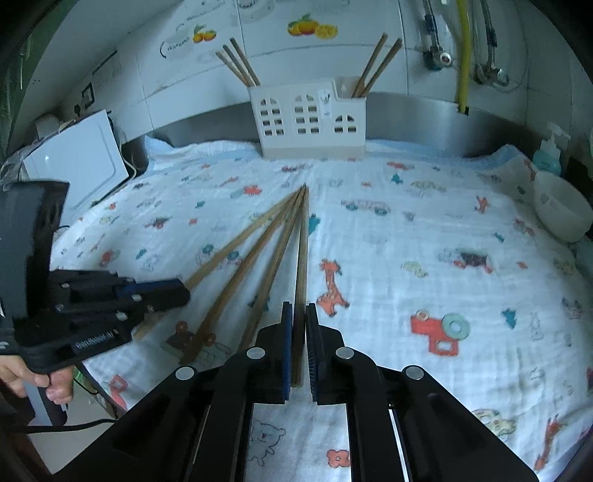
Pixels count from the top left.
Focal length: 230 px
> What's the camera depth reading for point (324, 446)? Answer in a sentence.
Along the camera's viewing axis, point (324, 446) is 8.6cm out.
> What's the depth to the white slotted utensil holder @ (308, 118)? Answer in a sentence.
The distance from the camera to the white slotted utensil holder @ (308, 118) comes out to 32.5cm.
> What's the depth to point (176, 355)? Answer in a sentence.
The z-distance from the camera to point (176, 355) is 13.6cm.
